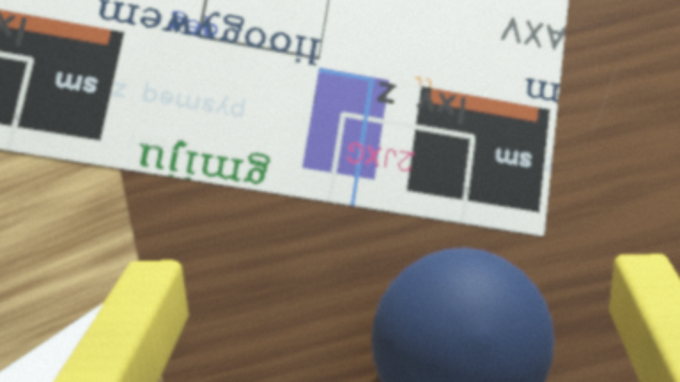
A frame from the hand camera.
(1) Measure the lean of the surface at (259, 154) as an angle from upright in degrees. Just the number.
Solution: 90
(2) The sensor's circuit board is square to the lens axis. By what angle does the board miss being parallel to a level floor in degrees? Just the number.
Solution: 11
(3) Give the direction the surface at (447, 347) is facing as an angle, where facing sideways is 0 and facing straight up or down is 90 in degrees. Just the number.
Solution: 68
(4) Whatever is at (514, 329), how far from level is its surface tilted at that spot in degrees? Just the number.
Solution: 21
